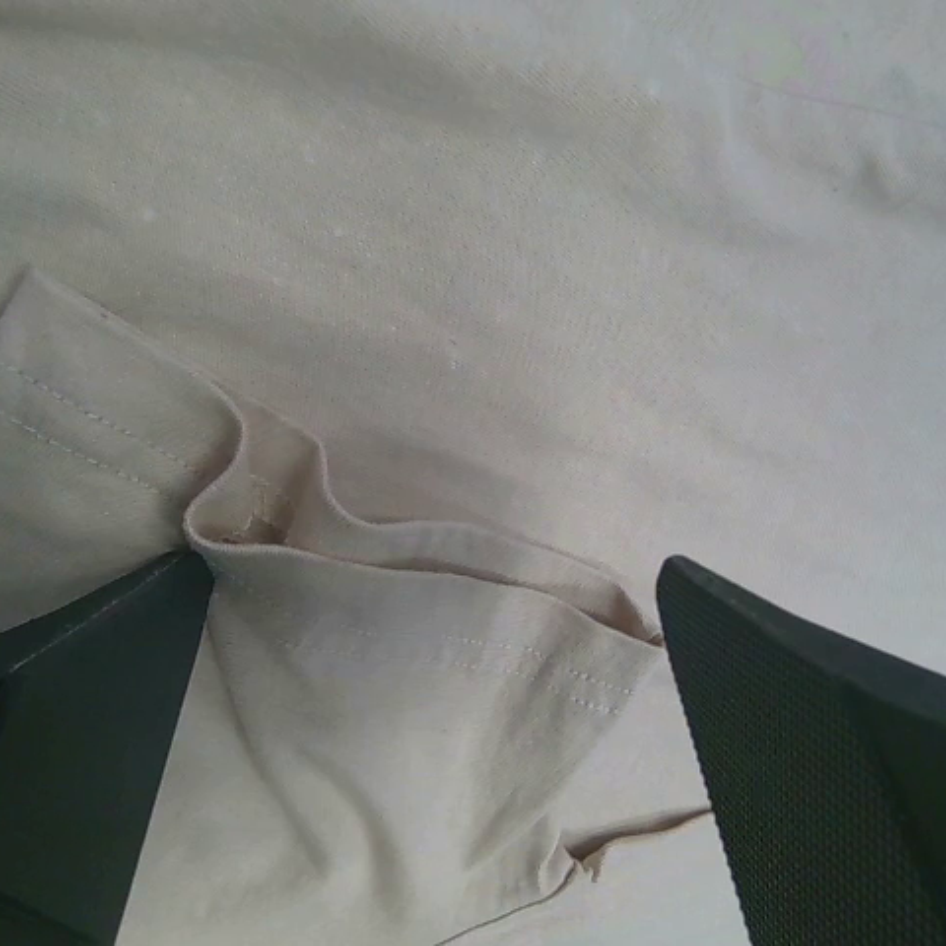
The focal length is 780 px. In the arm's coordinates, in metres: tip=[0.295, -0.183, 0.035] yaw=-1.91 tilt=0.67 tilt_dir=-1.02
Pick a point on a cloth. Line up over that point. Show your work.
Cloth: at (619, 284)
Going straight down, the gripper lands at: (379, 528)
Error right in the image ~ 0.057 m
Error up in the image ~ 0.050 m
Image right, in the arm's axes = (cos(yaw), sin(yaw)) = (cos(-1.91), sin(-1.91)) = (-0.333, -0.943)
Image up, in the arm's axes = (-sin(yaw), cos(yaw)) = (0.943, -0.333)
Move = error right * image right + error up * image up = 0.057 * (-0.333, -0.943) + 0.050 * (0.943, -0.333) = (0.028, -0.070) m
Goal = tip + move = (0.295, -0.183) + (0.028, -0.070) = (0.323, -0.253) m
Distance to move = sqrt(0.028**2 + (-0.070)**2) = 0.075 m
Lined up before the move (within 0.02 m)? 0.075 >= 0.02, so no
